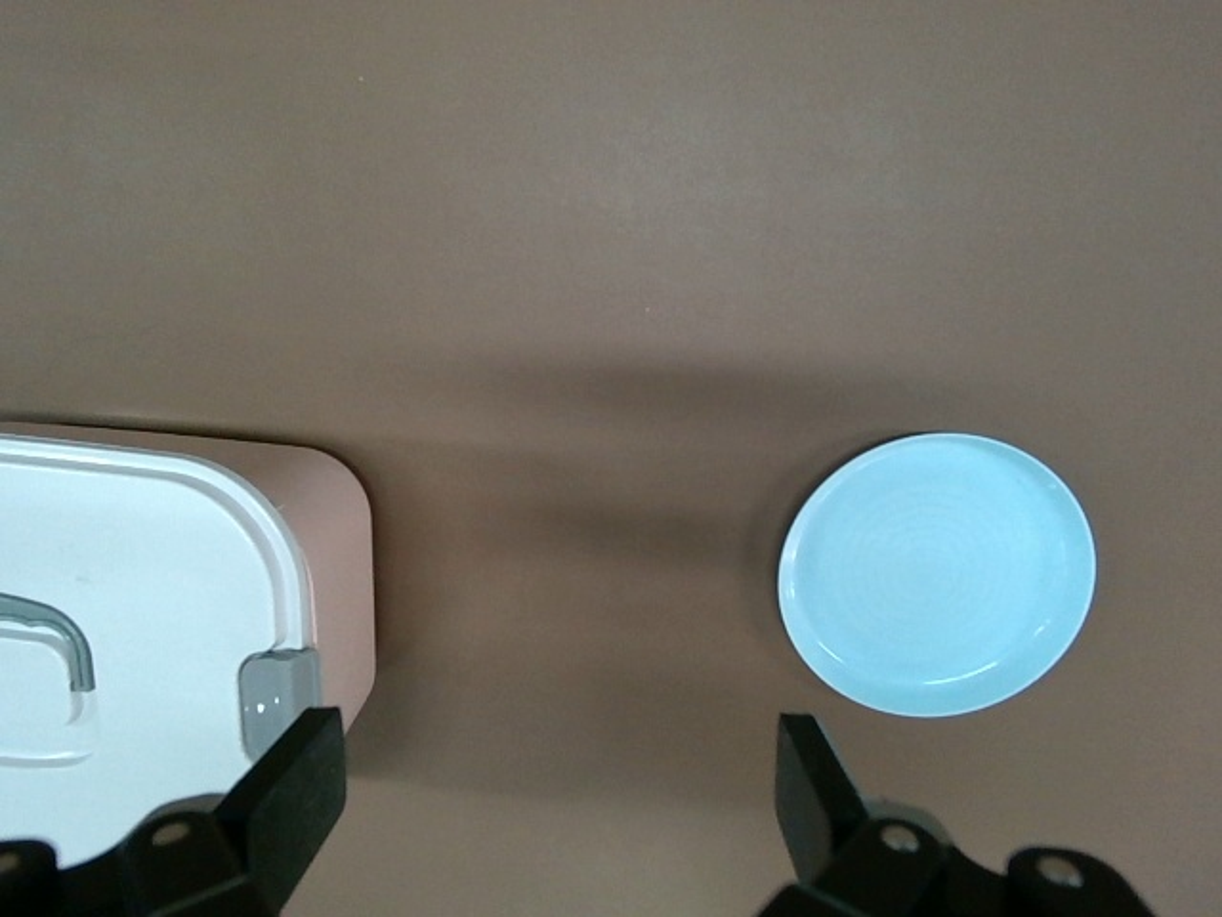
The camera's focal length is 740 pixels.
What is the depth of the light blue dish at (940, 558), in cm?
43.6
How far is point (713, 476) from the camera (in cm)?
46.2
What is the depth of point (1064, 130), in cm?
39.5
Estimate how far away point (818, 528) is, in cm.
45.6
